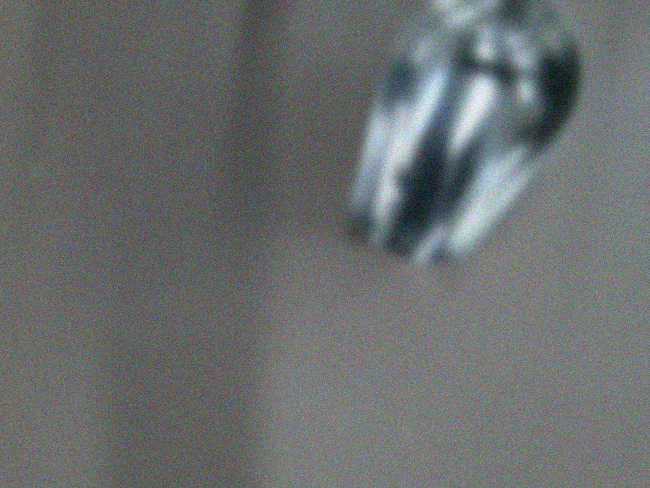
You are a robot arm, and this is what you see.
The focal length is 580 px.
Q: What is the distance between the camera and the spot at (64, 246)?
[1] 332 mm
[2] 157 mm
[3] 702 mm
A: 1
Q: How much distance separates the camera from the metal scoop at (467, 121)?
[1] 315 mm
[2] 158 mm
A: 1
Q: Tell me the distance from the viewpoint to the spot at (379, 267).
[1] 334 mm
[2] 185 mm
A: 1
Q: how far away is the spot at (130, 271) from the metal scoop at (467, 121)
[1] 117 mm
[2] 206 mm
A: 2
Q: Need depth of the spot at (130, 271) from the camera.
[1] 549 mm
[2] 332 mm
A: 2
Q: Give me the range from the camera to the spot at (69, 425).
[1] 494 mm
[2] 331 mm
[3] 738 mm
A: 2
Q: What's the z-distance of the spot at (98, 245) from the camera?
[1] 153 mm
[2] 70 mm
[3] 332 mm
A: 3
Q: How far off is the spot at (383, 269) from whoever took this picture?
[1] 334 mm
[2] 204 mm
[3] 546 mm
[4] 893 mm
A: 1
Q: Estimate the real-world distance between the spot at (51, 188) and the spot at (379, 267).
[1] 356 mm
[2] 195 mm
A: 2
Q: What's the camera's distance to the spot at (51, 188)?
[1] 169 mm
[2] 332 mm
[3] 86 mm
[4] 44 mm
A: 2
